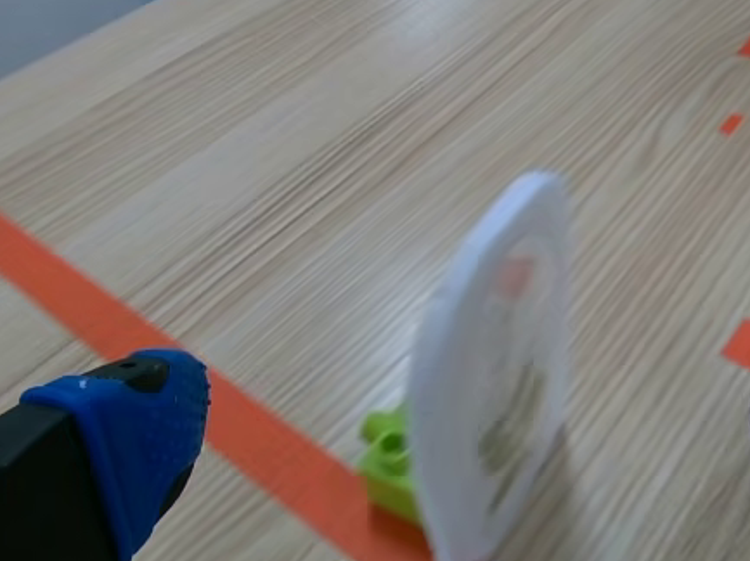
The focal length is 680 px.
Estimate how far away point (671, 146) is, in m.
0.27
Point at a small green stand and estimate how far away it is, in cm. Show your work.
Pixel: (390, 464)
Edge pixels: (378, 411), (391, 514)
Size in the image = √((391 - 378)² + (514 - 411)²) = 104 px
Actual size ≈ 2.9 cm
Depth = focal length × actual size / size in the image = 680 × 2.9 / 104 = 19.0 cm
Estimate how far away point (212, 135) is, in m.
0.31
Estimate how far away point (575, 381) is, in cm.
20.6
